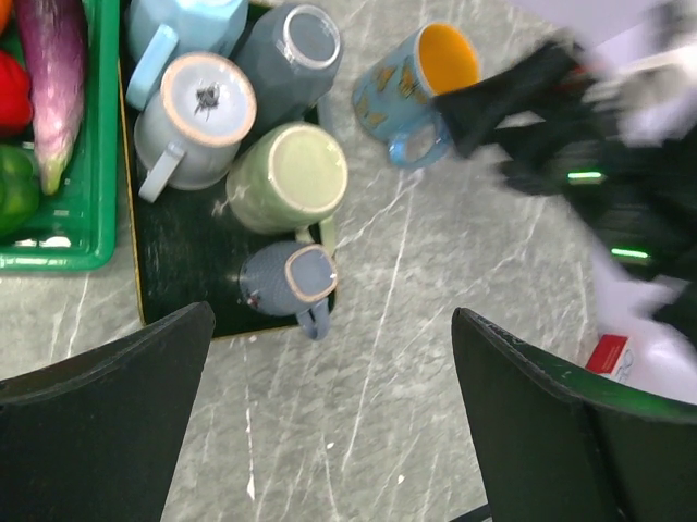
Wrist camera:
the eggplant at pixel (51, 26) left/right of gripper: left
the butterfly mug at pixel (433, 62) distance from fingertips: 38.2cm
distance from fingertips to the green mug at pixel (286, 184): 20.6cm
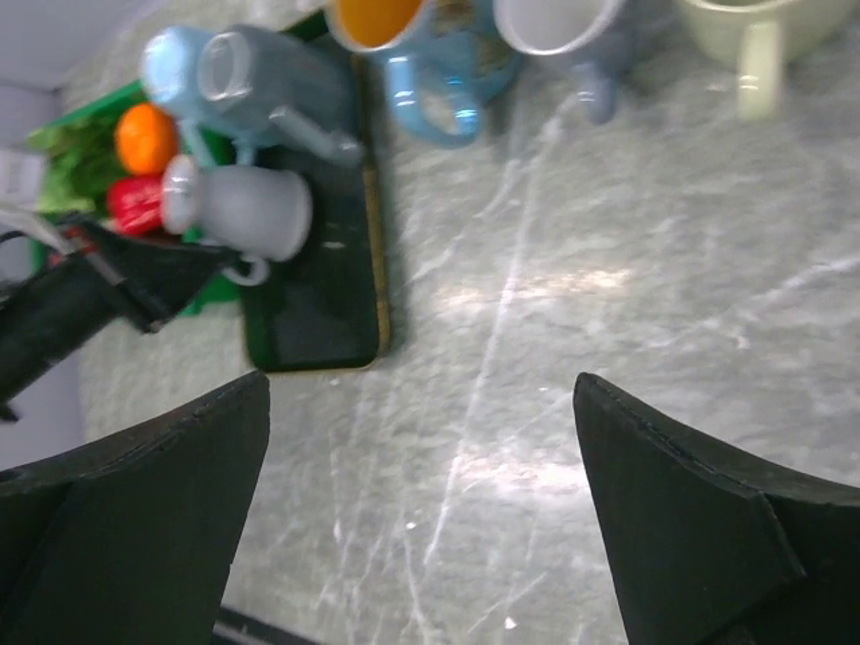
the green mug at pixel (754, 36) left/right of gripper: right
